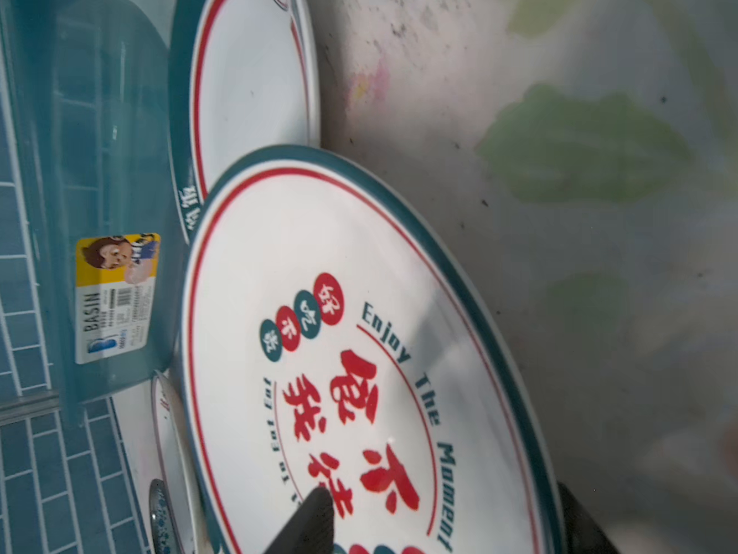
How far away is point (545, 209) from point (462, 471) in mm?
72

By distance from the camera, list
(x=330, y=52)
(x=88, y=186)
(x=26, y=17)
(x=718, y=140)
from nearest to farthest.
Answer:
1. (x=718, y=140)
2. (x=330, y=52)
3. (x=26, y=17)
4. (x=88, y=186)

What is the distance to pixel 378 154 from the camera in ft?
0.477

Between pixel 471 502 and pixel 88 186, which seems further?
pixel 88 186

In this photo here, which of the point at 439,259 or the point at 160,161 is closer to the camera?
the point at 439,259

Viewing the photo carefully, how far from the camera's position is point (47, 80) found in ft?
0.791

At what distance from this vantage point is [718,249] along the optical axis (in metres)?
0.067

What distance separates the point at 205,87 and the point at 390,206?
20.4 centimetres

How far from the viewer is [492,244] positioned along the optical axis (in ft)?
0.360

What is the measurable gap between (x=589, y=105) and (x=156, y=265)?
34.7cm

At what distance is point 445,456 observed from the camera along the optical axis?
108 mm

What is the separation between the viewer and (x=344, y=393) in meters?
0.148

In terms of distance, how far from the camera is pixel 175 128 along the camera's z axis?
0.267 meters

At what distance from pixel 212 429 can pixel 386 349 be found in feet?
0.490

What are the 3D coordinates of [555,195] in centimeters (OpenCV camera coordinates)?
(5.0, -2.0, 9.3)

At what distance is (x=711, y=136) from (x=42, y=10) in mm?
324

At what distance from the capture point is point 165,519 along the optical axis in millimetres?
538

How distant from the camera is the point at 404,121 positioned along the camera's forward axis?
13.3 cm

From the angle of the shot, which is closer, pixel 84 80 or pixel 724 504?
pixel 724 504

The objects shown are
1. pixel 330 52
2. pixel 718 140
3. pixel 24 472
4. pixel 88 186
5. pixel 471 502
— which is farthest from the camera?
pixel 24 472

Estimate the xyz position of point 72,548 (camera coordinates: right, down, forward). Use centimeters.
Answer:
(-53.0, 46.2, 76.0)

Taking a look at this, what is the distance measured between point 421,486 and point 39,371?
39.06 inches

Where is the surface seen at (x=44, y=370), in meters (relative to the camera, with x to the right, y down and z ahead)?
(-0.638, 0.176, 0.855)
